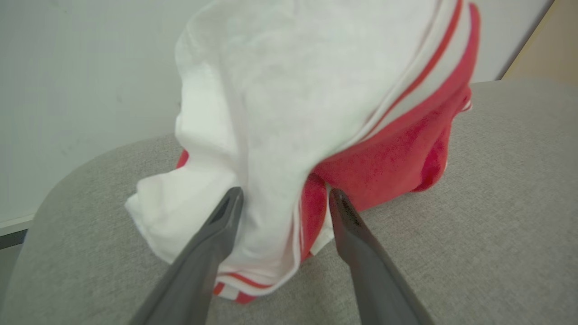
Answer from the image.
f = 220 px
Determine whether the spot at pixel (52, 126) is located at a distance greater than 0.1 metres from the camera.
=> yes
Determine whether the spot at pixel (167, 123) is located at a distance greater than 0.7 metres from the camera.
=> no
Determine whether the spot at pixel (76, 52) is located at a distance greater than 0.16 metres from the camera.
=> yes
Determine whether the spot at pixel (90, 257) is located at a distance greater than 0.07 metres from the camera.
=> yes
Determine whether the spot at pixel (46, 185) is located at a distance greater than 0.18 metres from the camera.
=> yes
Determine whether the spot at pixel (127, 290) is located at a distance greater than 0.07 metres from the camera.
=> yes
